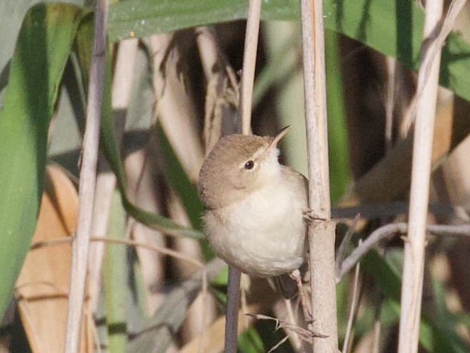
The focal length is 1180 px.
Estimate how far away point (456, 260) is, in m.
0.686
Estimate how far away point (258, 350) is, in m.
0.584
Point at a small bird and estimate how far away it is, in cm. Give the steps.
Position in the image: (254, 208)
Edge pixels: (231, 135), (285, 296)
Size in pixels = sqrt((285 - 231)**2 + (296 - 135)**2) = 170 px
Actual size ~ 7.6 cm
Distance from the camera = focal length * actual size / size in pixels = 1180 * 7.6 / 170 = 52.8 cm
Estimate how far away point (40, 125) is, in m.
0.454
